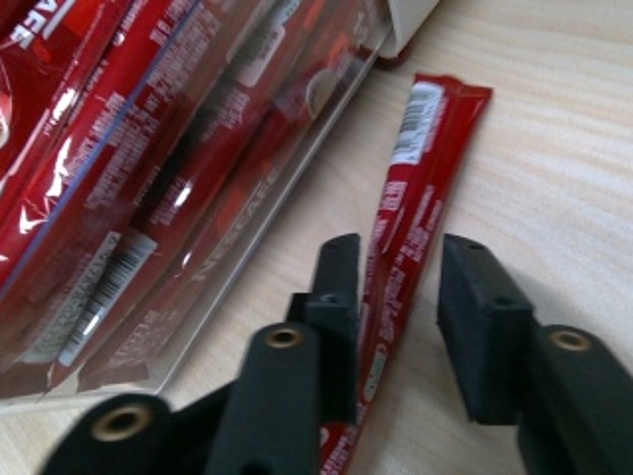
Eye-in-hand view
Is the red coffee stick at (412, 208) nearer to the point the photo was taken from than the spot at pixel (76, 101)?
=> no
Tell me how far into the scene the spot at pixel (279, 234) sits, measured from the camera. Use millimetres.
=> ~144 millimetres
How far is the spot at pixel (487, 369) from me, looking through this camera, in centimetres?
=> ~7.2 centimetres
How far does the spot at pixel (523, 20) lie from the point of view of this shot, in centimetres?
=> ~14.7 centimetres
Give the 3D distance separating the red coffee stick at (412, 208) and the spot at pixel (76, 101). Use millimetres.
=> ~88 millimetres
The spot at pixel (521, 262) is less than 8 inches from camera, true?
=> yes
